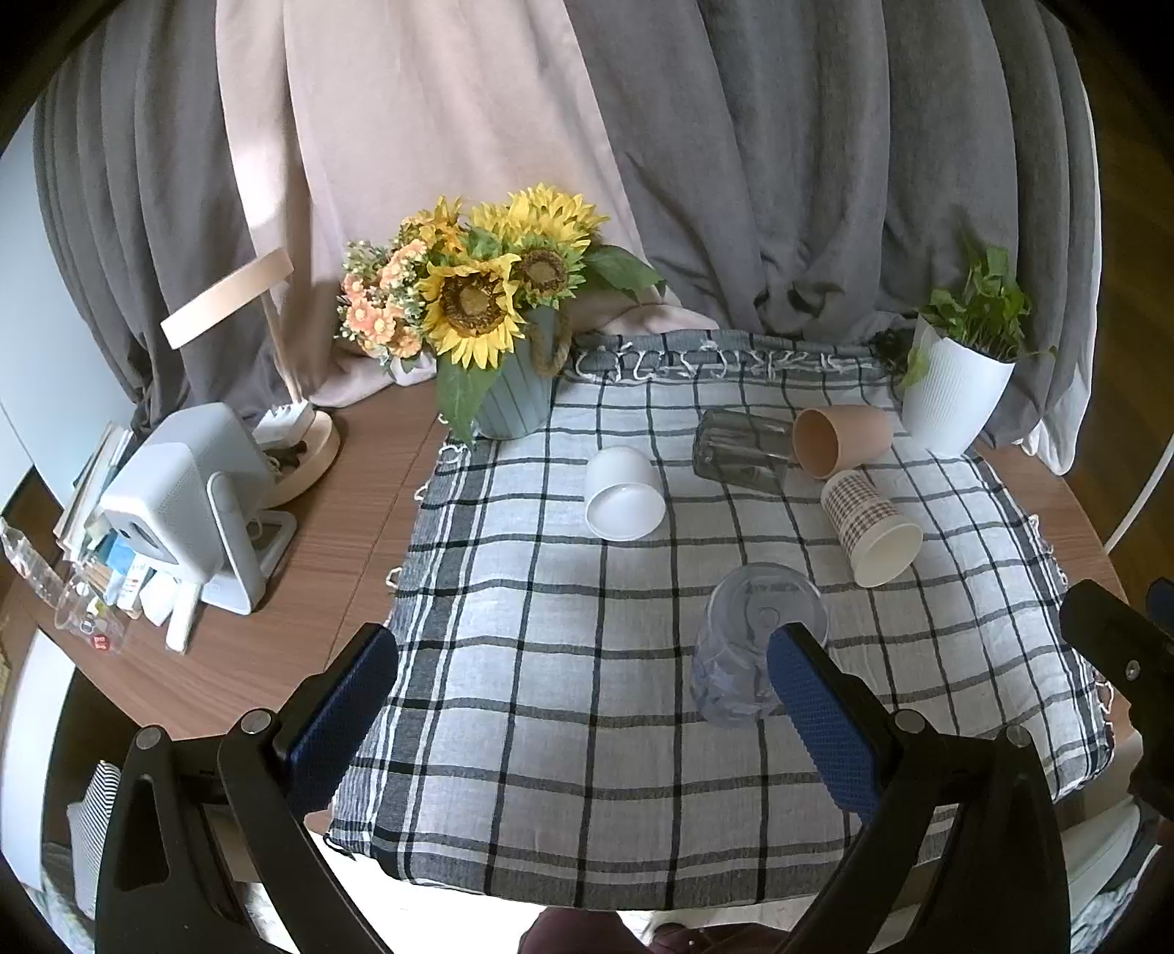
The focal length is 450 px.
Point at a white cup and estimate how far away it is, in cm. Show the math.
Position in the image: (621, 485)
Endpoints: (620, 446), (627, 541)
Size in pixels = √((627 - 620)² + (541 - 446)²) = 95 px
True size ≈ 8.2 cm
Distance from the camera = focal length × true size / size in pixels = 450 × 8.2 / 95 = 38.8 cm
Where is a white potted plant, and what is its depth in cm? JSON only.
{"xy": [955, 395], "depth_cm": 37.1}
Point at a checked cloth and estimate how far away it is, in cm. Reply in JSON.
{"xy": [540, 756], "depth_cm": 27.2}
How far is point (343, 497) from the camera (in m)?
0.48
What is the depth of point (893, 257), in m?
0.45
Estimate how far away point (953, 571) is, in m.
0.32
